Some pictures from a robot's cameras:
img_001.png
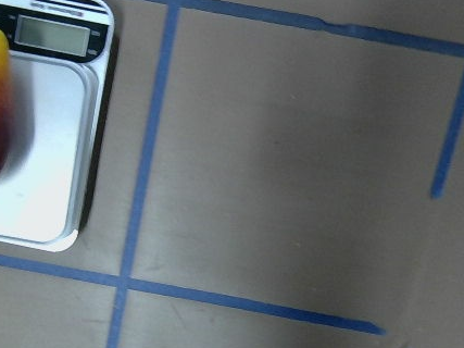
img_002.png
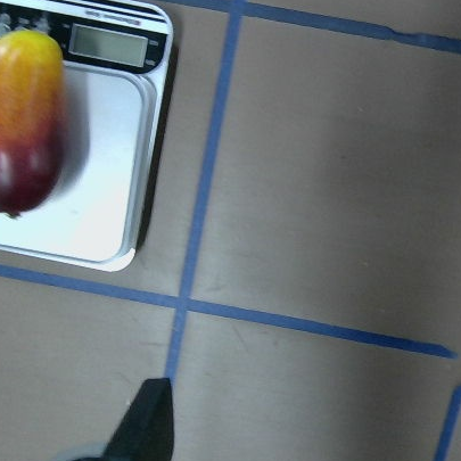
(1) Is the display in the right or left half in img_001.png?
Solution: Left.
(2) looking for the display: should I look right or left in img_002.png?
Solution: Left.
